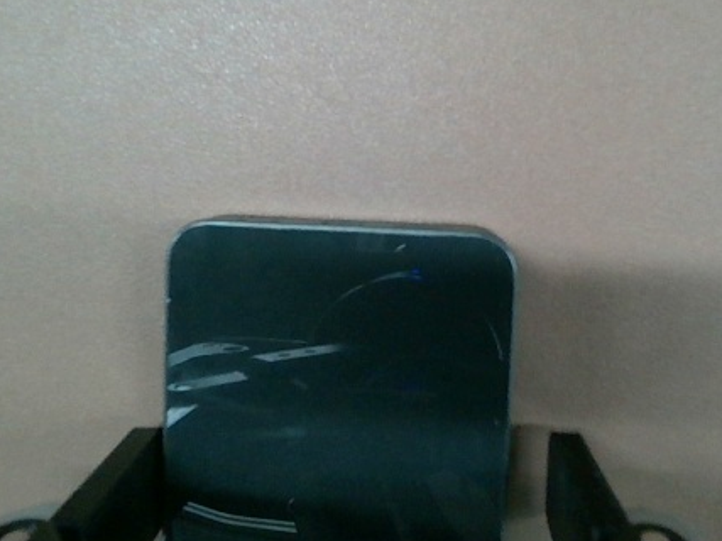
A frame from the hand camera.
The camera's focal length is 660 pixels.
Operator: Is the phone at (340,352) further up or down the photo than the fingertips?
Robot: Up.
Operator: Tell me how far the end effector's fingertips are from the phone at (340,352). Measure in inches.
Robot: 1.6 in.
